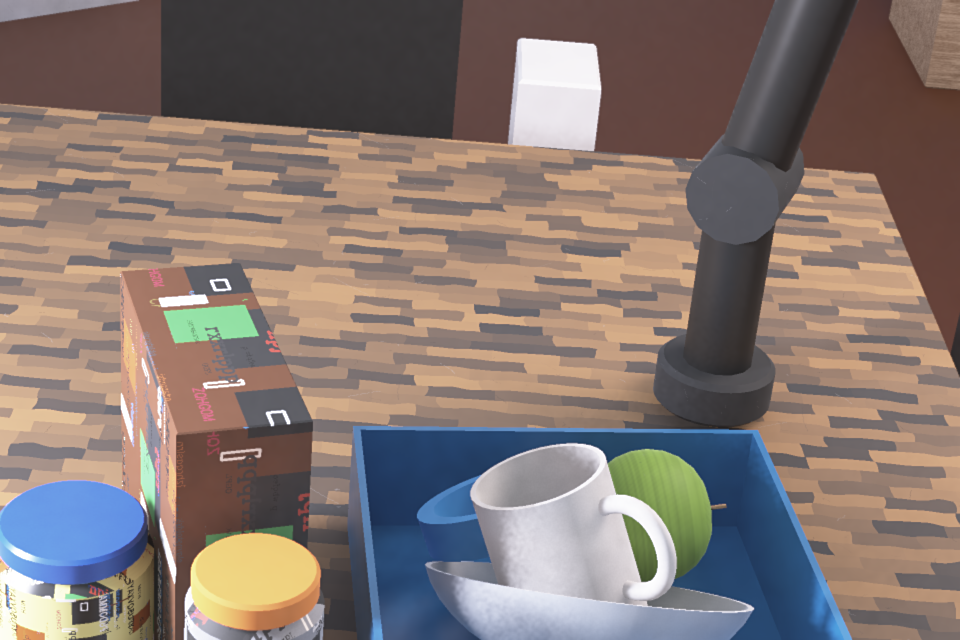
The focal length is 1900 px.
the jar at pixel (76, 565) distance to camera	95.2 cm
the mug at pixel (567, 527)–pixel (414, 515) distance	22.6 cm
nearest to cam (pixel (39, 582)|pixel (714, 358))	pixel (39, 582)
